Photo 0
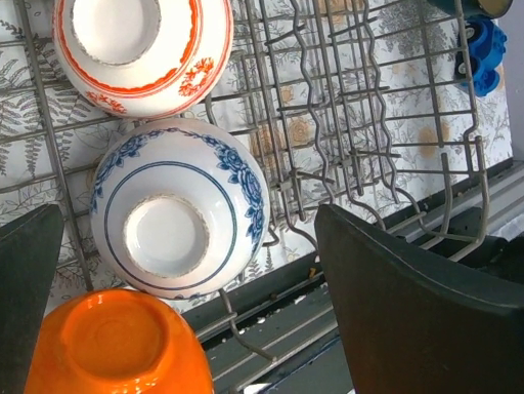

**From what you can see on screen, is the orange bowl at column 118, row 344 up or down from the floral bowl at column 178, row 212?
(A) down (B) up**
A

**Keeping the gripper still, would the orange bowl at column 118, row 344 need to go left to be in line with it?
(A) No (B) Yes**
A

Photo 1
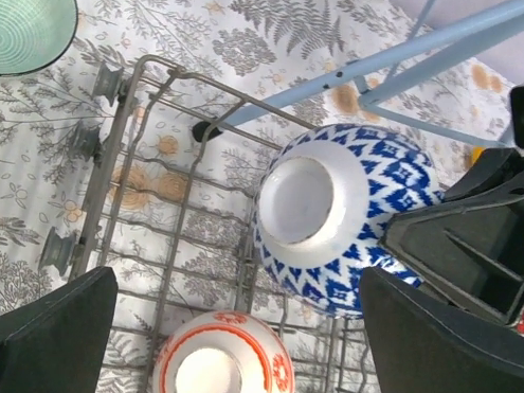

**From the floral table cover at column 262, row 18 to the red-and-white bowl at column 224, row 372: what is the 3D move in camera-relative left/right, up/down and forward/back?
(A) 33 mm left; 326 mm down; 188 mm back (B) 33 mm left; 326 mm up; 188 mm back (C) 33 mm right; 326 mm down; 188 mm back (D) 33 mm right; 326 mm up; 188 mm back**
A

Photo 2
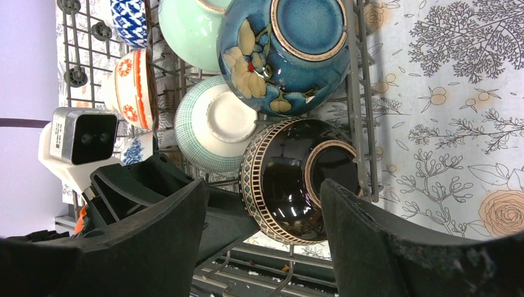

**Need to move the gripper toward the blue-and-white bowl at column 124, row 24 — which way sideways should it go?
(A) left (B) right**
A

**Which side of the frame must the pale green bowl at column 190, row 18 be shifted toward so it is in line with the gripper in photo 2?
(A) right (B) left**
A

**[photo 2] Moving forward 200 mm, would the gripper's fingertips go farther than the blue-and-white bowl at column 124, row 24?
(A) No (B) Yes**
A

